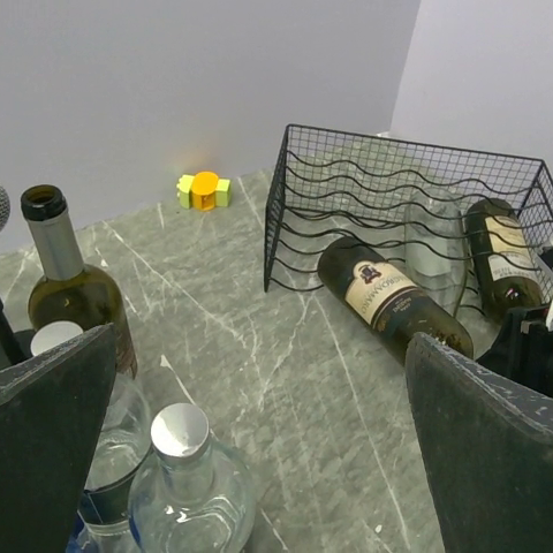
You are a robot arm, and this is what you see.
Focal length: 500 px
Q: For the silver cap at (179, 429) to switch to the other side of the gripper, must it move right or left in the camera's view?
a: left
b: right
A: b
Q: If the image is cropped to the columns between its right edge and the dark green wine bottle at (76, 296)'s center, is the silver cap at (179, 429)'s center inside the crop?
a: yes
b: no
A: a
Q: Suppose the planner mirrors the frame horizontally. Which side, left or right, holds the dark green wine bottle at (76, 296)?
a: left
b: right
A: b
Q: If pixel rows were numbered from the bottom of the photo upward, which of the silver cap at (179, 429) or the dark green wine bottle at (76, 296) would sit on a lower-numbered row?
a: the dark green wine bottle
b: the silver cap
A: b
